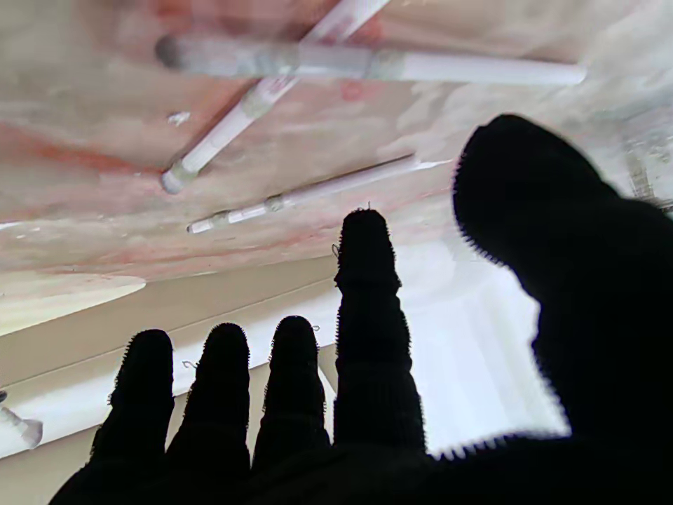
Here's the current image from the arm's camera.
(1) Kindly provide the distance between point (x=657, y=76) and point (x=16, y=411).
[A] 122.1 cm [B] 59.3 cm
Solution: B
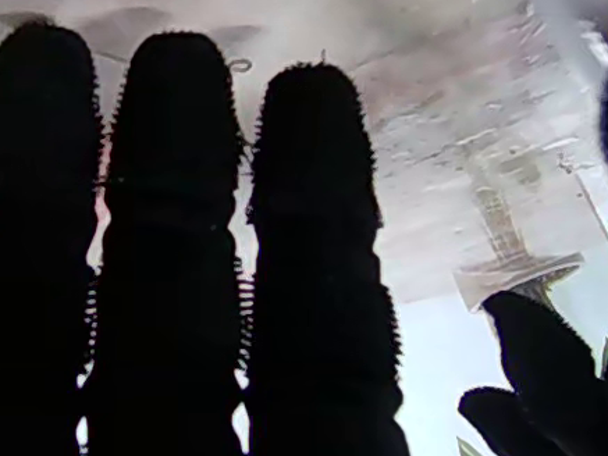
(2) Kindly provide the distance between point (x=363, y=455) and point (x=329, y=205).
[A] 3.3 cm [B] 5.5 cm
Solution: A
